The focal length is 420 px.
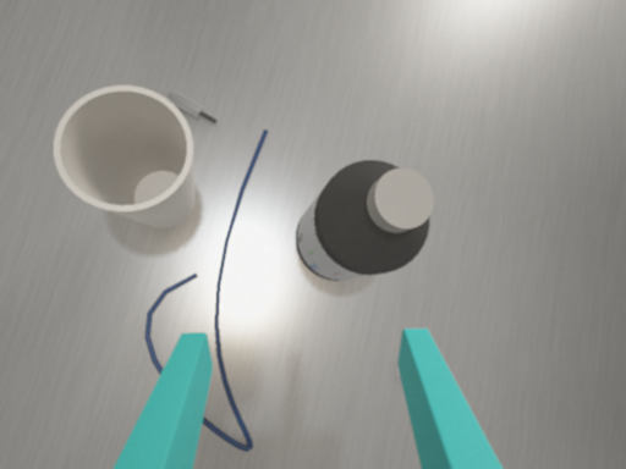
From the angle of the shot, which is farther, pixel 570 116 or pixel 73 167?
pixel 570 116

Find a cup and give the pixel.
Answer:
[128,155]

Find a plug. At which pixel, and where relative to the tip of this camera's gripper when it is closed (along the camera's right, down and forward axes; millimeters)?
[188,105], offset (-96, -130, 228)

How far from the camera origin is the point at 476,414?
34.5cm

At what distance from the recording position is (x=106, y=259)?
12.35 inches

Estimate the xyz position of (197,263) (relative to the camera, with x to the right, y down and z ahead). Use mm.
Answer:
(-89, 22, 325)

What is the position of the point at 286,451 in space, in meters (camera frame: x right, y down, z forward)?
(-0.020, 0.163, 0.316)

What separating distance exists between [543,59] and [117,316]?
447mm

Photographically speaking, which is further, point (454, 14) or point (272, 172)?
point (454, 14)

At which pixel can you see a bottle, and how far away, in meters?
(364, 221), 0.219 meters

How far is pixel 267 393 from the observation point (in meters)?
0.32

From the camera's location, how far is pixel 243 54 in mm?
357

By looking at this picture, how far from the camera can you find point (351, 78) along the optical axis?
371 millimetres

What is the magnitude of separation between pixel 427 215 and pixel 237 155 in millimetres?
190

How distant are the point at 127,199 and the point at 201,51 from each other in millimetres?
142

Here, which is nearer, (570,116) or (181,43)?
(181,43)

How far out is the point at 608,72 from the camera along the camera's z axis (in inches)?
16.57

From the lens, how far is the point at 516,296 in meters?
0.37

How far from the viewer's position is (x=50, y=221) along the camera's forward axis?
311mm

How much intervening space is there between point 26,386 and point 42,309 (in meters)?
0.05
